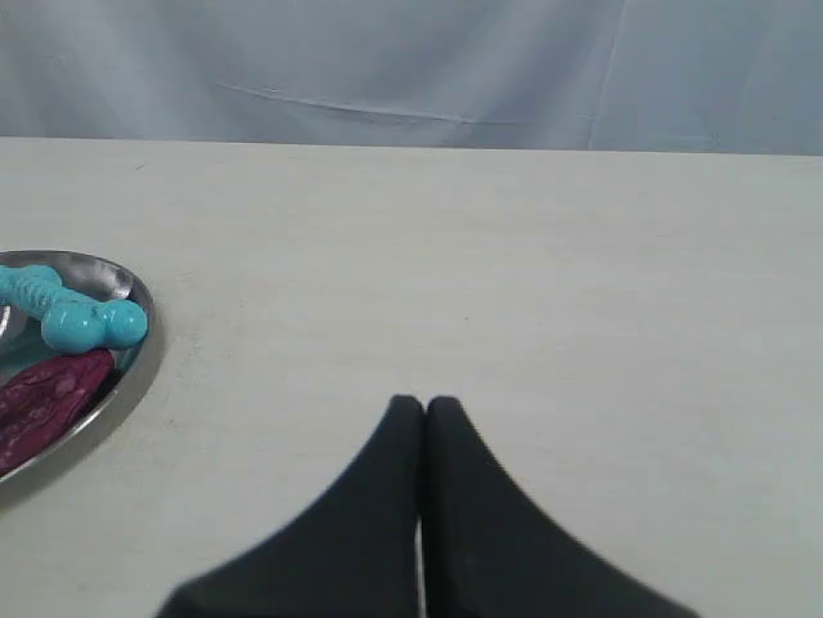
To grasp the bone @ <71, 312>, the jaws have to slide left.
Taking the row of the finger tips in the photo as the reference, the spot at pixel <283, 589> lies below it.
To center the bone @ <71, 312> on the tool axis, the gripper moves 0.20 m to the left and 0.07 m down.
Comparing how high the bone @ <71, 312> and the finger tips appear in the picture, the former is higher.
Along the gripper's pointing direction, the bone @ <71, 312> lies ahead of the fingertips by 0.25 m.
